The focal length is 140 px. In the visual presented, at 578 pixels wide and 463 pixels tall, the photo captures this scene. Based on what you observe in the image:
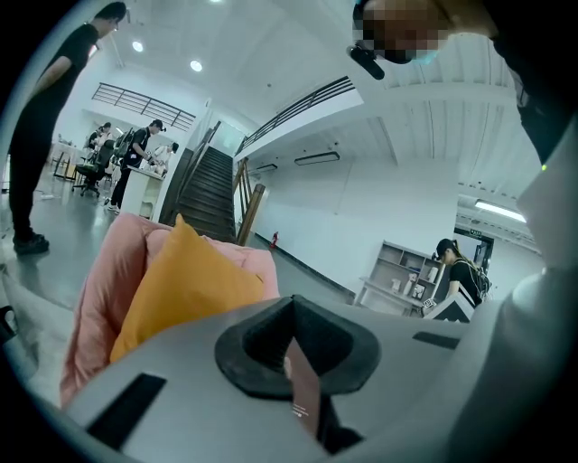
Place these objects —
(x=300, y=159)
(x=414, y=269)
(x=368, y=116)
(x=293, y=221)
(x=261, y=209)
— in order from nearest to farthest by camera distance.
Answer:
(x=368, y=116)
(x=414, y=269)
(x=300, y=159)
(x=293, y=221)
(x=261, y=209)

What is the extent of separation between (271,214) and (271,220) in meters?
0.20

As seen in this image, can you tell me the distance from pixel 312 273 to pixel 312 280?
148mm

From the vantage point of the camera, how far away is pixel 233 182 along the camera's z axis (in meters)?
4.01

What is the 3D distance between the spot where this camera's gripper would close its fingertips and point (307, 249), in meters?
2.91

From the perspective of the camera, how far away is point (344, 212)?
252.3 centimetres

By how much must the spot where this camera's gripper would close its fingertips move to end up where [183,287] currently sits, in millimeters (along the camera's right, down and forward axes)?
(-247, 75, 139)

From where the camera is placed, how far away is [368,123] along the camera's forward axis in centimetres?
159.1

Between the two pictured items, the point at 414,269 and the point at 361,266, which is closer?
the point at 414,269

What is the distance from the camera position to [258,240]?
405.1cm

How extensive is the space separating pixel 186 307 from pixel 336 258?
247.2cm

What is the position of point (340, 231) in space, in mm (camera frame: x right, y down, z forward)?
(966, 15, 2489)

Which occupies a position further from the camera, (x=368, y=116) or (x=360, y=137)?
(x=360, y=137)

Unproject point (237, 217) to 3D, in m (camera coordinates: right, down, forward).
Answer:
(-1.791, -0.441, 4.516)

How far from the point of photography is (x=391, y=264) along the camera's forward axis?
5.520ft

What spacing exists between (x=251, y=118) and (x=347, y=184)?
232.21 inches

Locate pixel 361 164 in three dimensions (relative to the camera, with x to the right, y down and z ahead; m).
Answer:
(1.464, -1.351, 2.436)

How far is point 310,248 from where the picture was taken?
9.598ft

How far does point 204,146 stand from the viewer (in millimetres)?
3276

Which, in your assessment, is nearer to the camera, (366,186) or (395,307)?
(395,307)

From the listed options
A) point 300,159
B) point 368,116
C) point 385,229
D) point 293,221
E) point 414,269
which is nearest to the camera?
point 368,116

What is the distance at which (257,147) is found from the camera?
3.28 m

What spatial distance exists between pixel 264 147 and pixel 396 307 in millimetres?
4160

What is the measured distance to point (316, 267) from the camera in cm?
269.3

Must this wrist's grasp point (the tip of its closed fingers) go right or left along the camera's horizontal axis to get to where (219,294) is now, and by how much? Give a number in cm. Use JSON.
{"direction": "left", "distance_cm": 19.3}

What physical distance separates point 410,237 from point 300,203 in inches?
99.82

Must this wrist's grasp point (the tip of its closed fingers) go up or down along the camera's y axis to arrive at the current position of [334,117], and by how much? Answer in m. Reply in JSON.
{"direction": "up", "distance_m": 1.622}
